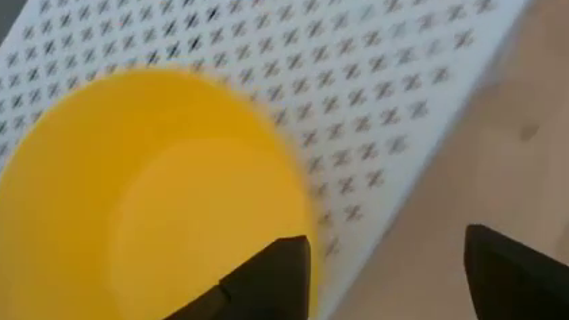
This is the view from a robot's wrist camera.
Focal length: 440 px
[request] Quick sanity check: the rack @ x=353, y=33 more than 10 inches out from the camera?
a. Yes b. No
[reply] b.
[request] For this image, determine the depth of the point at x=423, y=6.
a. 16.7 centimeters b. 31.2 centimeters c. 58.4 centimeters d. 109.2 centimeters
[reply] a.
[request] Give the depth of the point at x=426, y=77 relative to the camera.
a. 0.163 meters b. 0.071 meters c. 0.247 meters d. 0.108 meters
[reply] a.
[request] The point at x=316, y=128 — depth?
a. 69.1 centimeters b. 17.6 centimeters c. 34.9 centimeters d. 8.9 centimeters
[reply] b.
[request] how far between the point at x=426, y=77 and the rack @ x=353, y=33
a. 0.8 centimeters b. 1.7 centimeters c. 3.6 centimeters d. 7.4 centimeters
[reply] c.
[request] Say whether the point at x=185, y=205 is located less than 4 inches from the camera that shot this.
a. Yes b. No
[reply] b.
